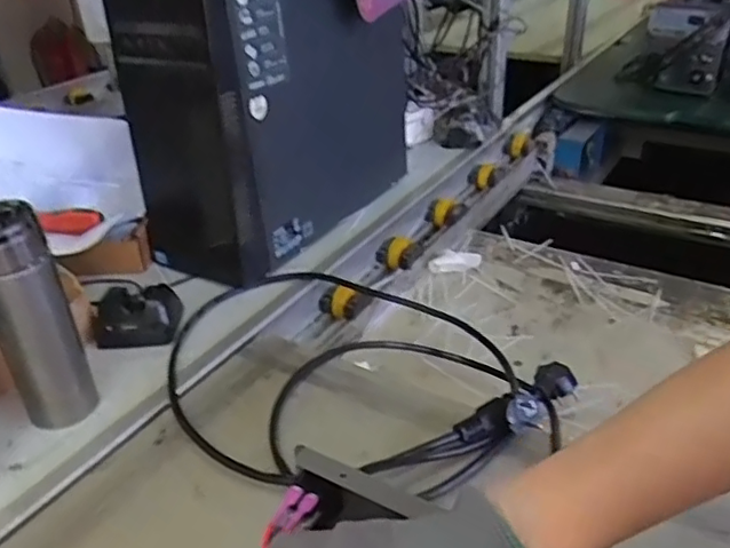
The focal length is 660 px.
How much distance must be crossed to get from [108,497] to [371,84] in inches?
25.86

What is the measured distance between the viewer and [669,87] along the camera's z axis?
1.49 meters

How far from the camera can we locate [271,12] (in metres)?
0.75

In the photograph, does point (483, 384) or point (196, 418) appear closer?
point (196, 418)

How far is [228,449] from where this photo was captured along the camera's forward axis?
0.58 m

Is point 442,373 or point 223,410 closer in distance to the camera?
point 223,410

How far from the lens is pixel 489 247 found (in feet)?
3.49

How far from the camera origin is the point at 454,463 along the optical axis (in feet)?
1.84

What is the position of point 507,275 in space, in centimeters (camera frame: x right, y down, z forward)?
(21.3, 0.2, 99.5)

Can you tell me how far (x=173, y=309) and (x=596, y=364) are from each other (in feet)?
1.68

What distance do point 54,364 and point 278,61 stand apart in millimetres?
418

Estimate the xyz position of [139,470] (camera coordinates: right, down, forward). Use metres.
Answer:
(-0.200, 0.174, 0.578)

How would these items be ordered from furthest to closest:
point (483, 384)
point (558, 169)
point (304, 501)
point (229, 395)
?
point (558, 169), point (483, 384), point (229, 395), point (304, 501)

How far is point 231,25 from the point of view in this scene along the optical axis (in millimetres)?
712

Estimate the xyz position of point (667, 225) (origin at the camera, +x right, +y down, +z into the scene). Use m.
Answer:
(0.563, -0.088, 1.240)

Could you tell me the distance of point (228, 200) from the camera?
2.592 ft

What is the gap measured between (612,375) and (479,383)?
163mm

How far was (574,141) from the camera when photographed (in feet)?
4.82

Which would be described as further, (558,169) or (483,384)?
(558,169)

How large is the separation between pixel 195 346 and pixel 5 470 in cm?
21.5

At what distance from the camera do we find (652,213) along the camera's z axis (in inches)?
49.89

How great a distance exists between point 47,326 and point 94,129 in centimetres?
43.9

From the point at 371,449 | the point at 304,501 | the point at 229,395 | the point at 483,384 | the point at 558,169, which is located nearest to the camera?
the point at 304,501
